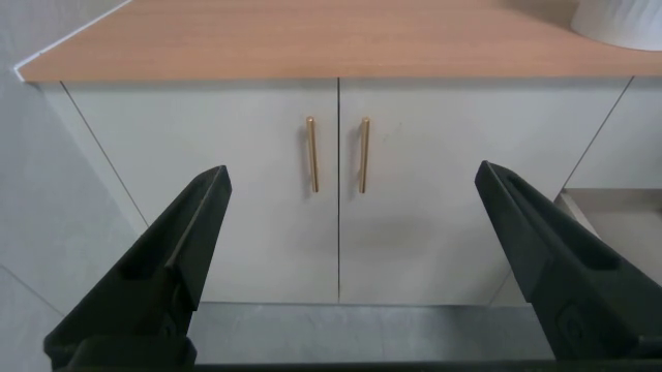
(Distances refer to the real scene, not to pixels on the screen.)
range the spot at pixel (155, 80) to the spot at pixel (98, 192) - 290 mm.
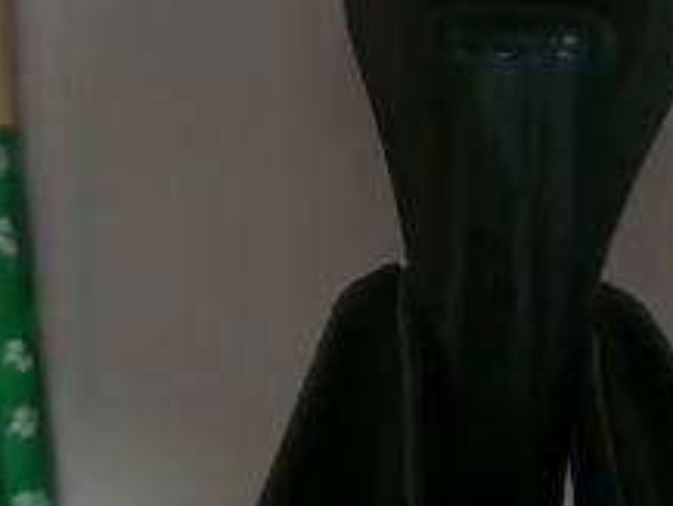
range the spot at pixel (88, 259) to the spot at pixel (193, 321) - 19 mm.
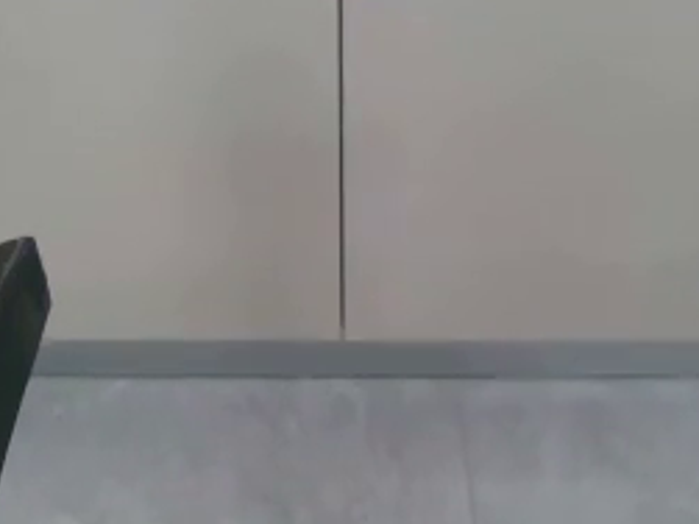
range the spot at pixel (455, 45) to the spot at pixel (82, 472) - 565 mm.
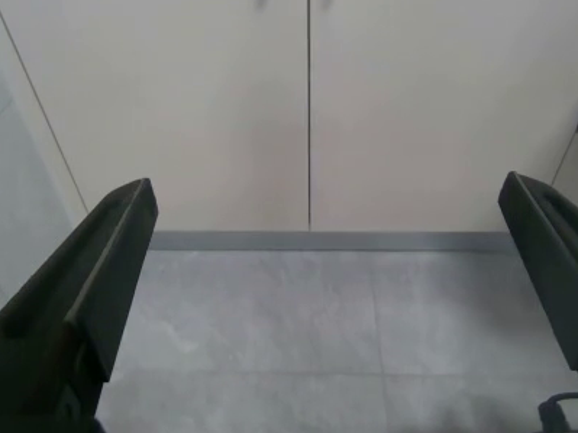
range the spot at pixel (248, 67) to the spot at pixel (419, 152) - 300 mm.
